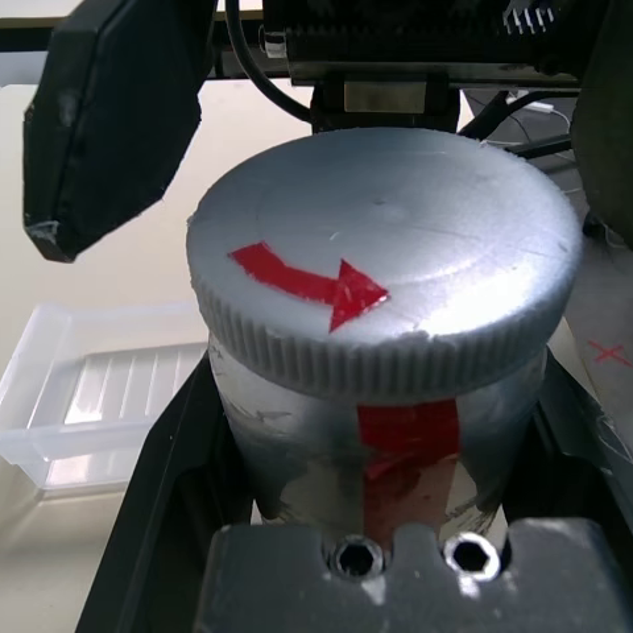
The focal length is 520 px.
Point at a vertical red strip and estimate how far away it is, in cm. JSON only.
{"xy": [414, 441], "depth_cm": 7.5}
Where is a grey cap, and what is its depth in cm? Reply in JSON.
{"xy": [379, 264], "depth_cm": 7.6}
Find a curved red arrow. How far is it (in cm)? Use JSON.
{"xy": [352, 293], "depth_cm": 7.1}
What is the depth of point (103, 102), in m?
0.075
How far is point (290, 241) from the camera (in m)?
0.080
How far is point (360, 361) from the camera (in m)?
0.066
